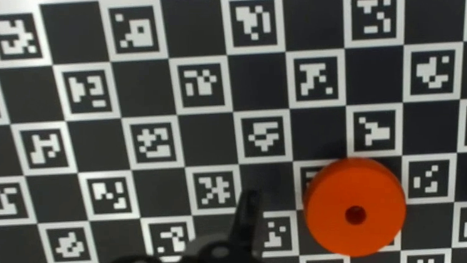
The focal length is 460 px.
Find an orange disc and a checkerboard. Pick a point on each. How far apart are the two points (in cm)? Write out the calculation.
Orange disc: pixel (353, 195), depth ≈ 16.2 cm
Checkerboard: pixel (125, 91), depth ≈ 16.1 cm
Offset across the image ≈ 8.8 cm
Depth offset = 16.2 - 16.1 = 0.1 cm
Distance = √(offset across the image² + depth offset²) = √(8.8² + 0.1²) = 8.8 cm
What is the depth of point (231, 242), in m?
0.119
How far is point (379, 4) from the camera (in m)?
0.151
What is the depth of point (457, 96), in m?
0.161
